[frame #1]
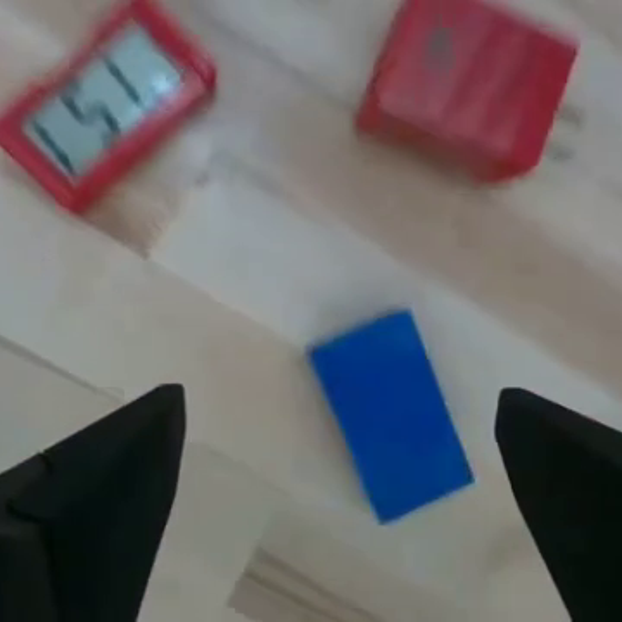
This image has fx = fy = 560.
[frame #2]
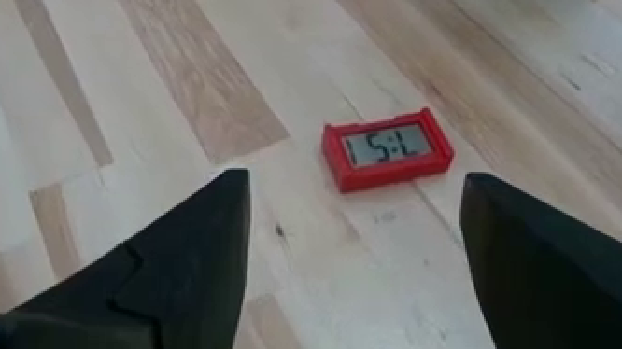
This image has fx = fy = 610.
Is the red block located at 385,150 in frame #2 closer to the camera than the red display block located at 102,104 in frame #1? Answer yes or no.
no
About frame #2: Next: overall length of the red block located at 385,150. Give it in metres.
about 0.064 m
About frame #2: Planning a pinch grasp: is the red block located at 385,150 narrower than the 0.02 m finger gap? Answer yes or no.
no
